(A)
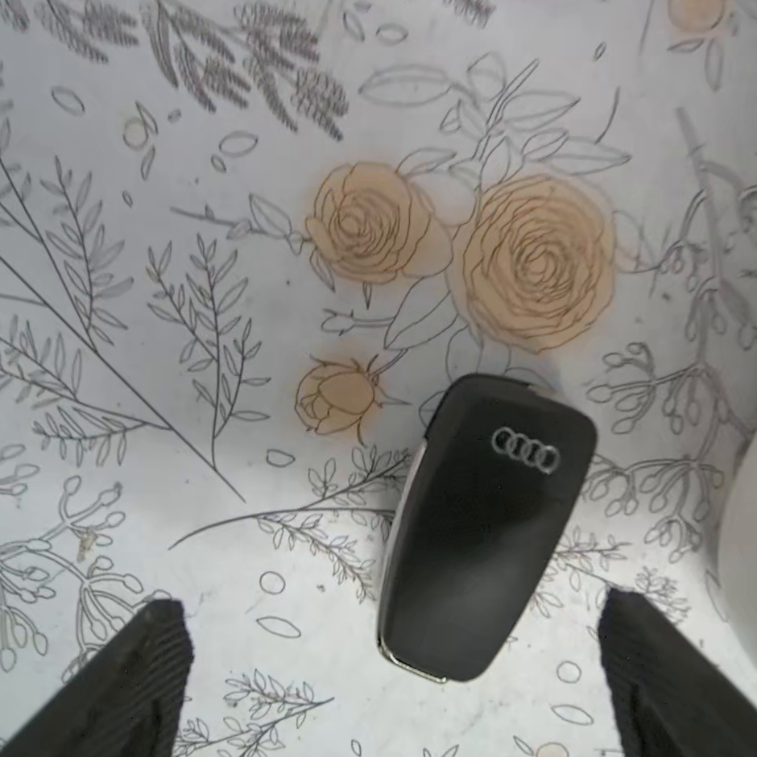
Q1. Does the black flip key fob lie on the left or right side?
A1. Right

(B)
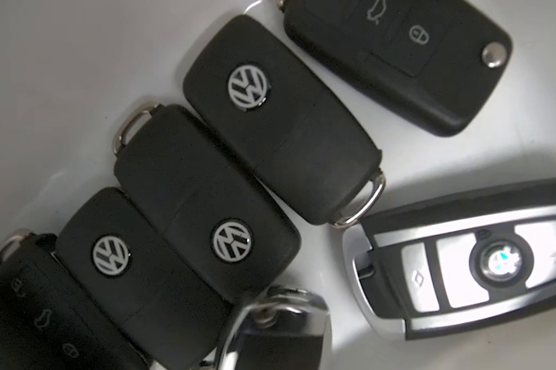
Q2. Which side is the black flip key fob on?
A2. Left

